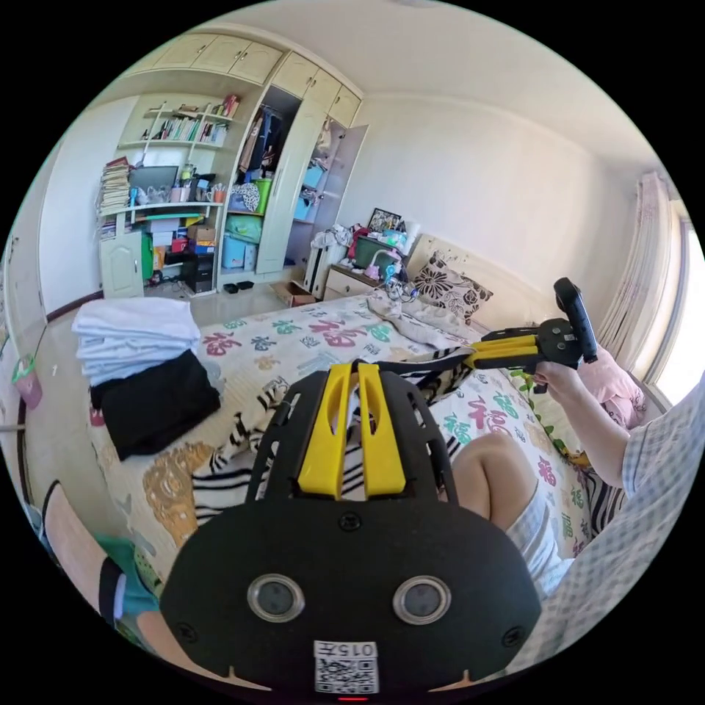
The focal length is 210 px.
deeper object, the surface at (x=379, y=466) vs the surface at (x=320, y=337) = surface at (x=320, y=337)
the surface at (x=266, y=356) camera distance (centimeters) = 53
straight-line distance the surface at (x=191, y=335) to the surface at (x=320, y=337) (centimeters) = 42
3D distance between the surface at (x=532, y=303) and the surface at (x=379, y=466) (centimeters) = 210
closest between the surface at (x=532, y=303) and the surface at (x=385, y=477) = surface at (x=385, y=477)
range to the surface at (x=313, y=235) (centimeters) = 223
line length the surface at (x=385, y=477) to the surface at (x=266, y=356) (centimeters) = 54
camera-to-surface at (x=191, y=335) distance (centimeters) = 37
